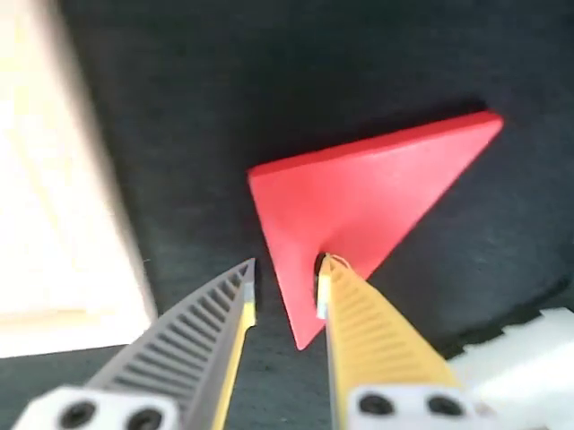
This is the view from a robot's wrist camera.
**What is the distance between the red triangle located at (x=359, y=193) and the tray located at (x=63, y=224), measured point to point, in cm? Just the number.**
8

**Judging by depth only, is point (x=482, y=141) nearer to the viewer than point (x=160, y=288)? Write 1 for yes and 0 for no.**
1

**Can you tell if the tray located at (x=63, y=224) is more than 9 cm away from the camera? Write 1 for yes and 0 for no.**
1

